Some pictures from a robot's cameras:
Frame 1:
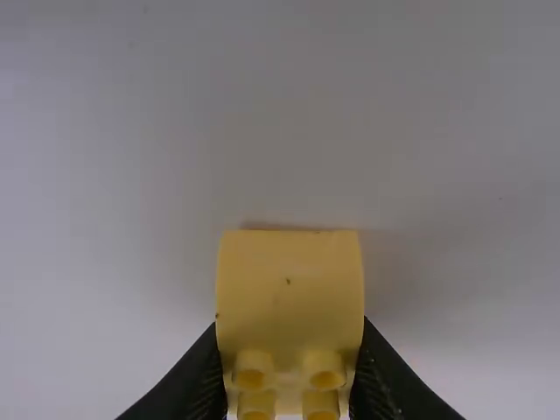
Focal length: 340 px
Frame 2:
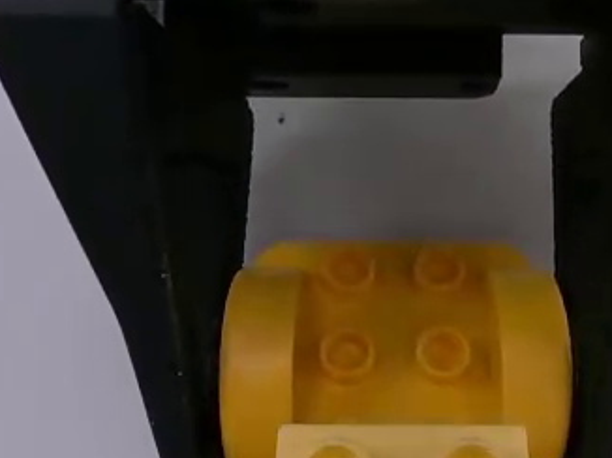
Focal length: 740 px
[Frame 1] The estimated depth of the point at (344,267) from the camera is 0.076 m.
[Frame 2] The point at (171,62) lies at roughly 0.105 m from the camera.
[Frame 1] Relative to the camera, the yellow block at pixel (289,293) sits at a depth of 0.072 m.
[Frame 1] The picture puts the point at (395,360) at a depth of 0.068 m.
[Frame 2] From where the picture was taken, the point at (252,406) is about 0.112 m away.
